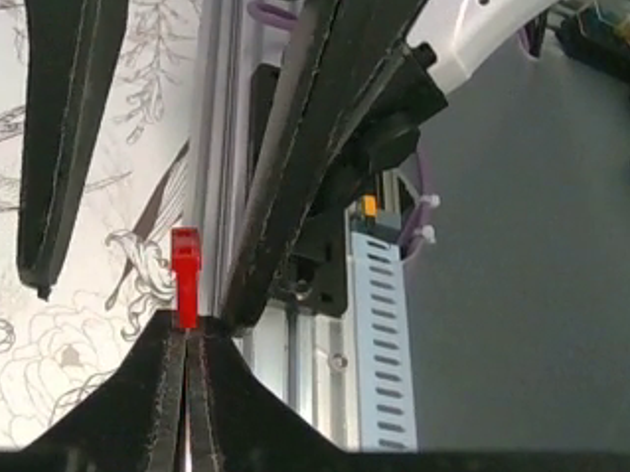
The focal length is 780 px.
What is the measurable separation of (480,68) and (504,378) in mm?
305

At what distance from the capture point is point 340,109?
122 mm

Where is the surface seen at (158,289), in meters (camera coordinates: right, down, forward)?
(-0.093, 0.032, 0.454)

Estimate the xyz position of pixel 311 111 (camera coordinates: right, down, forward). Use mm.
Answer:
(-1, -19, 122)

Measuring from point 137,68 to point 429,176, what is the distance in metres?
0.237

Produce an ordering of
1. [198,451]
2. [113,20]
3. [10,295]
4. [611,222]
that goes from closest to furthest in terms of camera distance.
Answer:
[198,451] → [113,20] → [10,295] → [611,222]

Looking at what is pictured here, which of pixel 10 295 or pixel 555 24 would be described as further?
pixel 555 24

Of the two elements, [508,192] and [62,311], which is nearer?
[62,311]

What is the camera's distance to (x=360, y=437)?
464 mm

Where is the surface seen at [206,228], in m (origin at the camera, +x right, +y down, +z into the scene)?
(-0.070, -0.005, 0.493)

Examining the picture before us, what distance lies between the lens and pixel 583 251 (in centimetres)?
65.8

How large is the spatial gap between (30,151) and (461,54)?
13.35 inches

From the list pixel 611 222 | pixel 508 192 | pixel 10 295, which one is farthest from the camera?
pixel 611 222

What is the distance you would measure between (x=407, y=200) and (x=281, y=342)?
0.170 m

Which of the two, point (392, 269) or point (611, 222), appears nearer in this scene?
point (392, 269)

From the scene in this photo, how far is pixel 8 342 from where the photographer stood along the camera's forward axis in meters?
0.392

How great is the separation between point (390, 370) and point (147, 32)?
0.294 metres

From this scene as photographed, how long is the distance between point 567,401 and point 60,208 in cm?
50.3

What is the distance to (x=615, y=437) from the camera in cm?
56.9

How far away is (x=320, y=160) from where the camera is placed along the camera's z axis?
0.125 meters

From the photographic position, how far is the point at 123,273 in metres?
0.447

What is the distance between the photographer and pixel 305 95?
4.78 inches

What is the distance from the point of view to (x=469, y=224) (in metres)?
0.609
